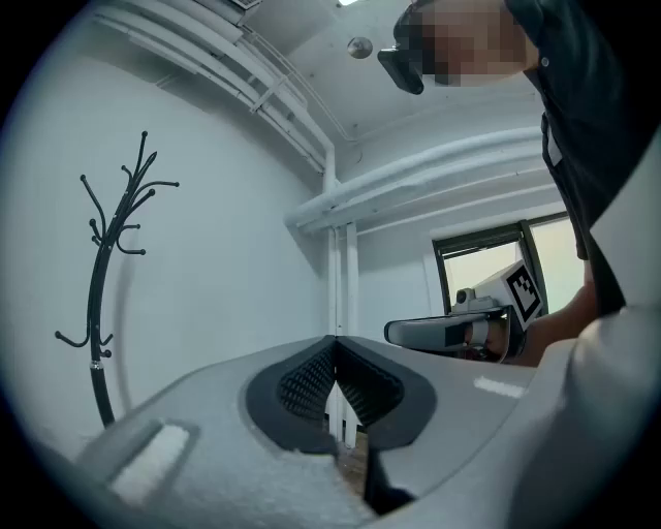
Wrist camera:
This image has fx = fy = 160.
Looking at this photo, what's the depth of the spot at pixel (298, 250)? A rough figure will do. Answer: roughly 1.5 m
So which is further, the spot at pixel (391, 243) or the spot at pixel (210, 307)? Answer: the spot at pixel (391, 243)
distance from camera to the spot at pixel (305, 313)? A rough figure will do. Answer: roughly 1.4 m
